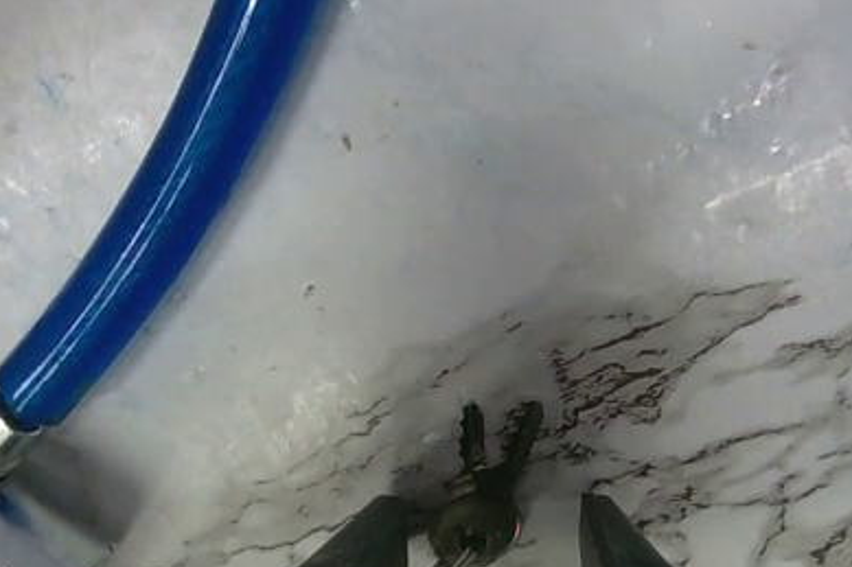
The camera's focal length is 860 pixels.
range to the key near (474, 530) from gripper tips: 4 mm
